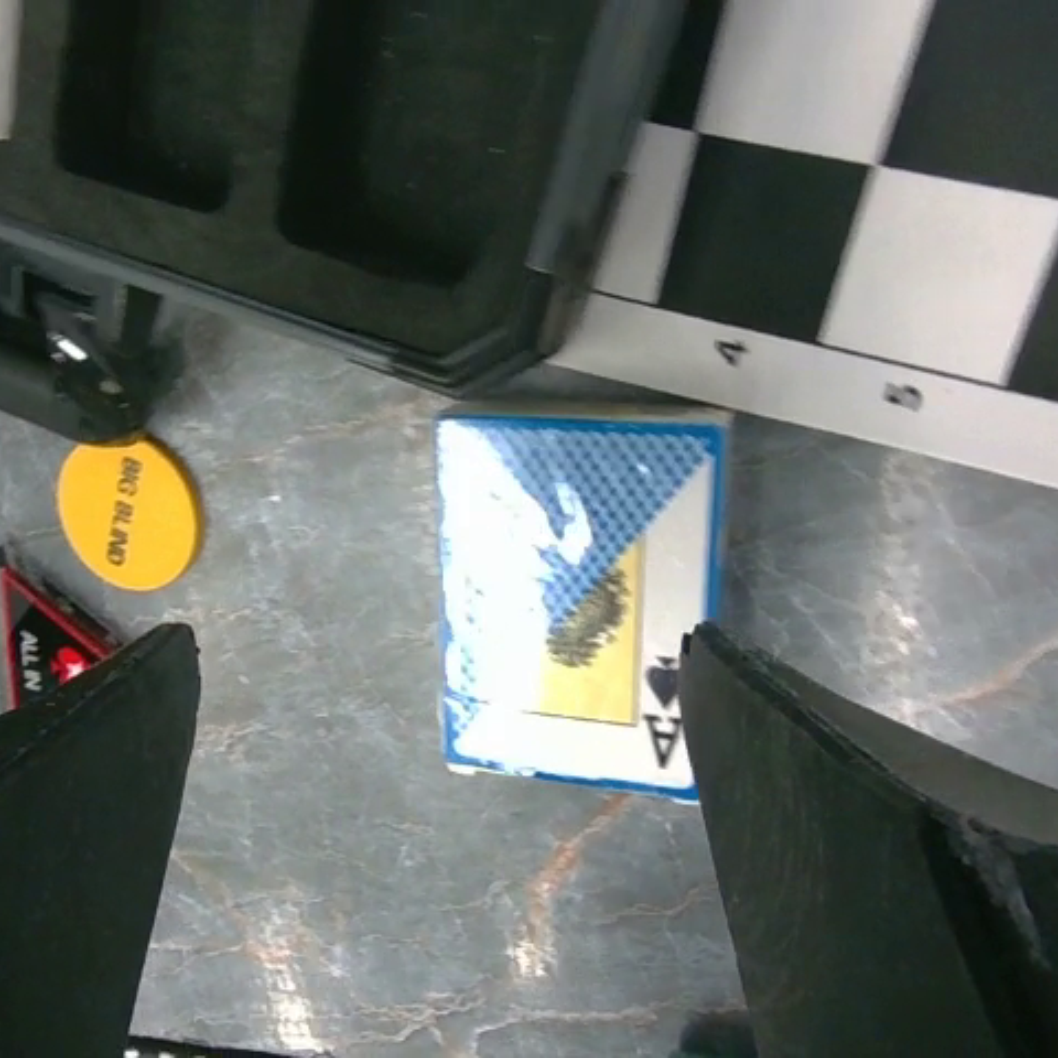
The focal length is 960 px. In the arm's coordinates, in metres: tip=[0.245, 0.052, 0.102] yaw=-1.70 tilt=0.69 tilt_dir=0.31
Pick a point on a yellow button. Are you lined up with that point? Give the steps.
Yellow button: at (131, 516)
Spot straight below the gripper: (550, 524)
Offset right in the image ≈ -0.129 m
Offset up in the image ≈ -0.014 m
Image right, in the arm's axes = (cos(yaw), sin(yaw)) = (cos(-1.70), sin(-1.70)) = (-0.129, -0.992)
Image up, in the arm's axes = (-sin(yaw), cos(yaw)) = (0.992, -0.129)
Move = offset right × image right + offset up × image up = -0.129 × (-0.129, -0.992) + (-0.014) × (0.992, -0.129) = (0.003, 0.130) m
Target = tip + move = (0.245, 0.052) + (0.003, 0.130) = (0.248, 0.182) m
Length of the move = √(0.003² + 0.130²) = 0.130 m
Lined up (within 0.02 m)? 0.130 ≥ 0.02, so no
